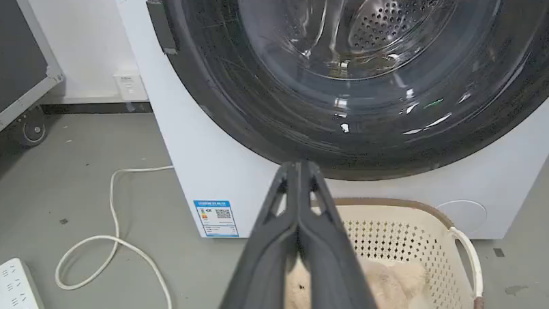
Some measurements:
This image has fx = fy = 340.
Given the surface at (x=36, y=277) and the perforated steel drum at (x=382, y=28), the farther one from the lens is the surface at (x=36, y=277).
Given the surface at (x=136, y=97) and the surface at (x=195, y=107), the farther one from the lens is the surface at (x=136, y=97).
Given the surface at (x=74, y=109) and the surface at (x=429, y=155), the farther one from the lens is the surface at (x=74, y=109).
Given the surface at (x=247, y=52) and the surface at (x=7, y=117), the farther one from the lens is the surface at (x=7, y=117).
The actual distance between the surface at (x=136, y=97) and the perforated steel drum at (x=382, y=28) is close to 96 cm.
